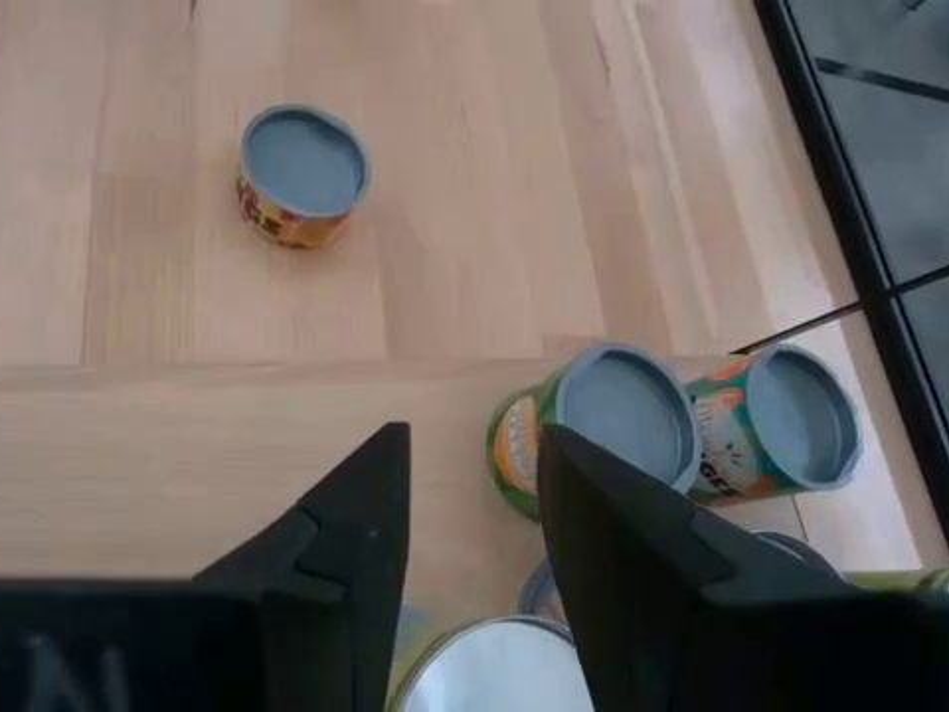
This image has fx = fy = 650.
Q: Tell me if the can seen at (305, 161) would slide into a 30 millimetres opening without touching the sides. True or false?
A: False.
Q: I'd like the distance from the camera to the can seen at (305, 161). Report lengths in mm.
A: Around 318 millimetres.
